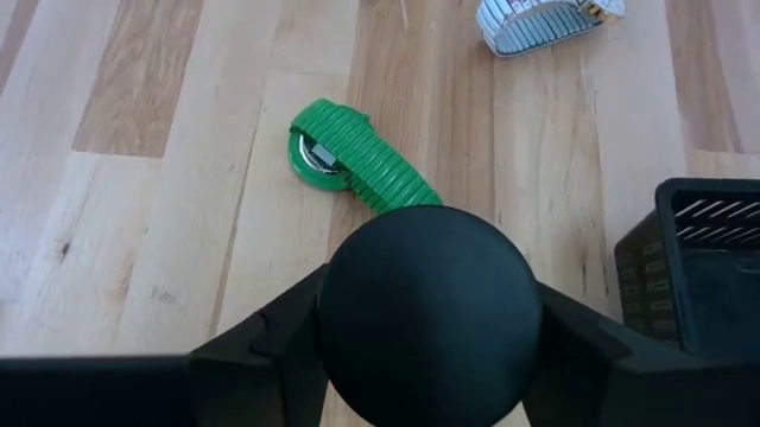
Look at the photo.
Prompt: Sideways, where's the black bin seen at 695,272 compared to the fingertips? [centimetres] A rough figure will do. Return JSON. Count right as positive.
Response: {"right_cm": 13}

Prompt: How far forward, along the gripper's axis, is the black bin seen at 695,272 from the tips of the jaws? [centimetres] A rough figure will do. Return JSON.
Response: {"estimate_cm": 6}

